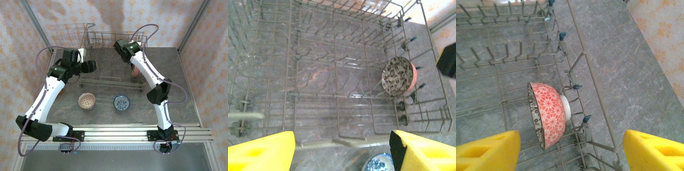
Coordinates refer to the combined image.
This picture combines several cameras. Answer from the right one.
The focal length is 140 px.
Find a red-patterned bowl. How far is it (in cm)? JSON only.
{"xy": [549, 114], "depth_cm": 19.4}
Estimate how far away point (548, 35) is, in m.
0.38
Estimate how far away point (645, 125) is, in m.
0.39
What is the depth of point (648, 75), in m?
0.44
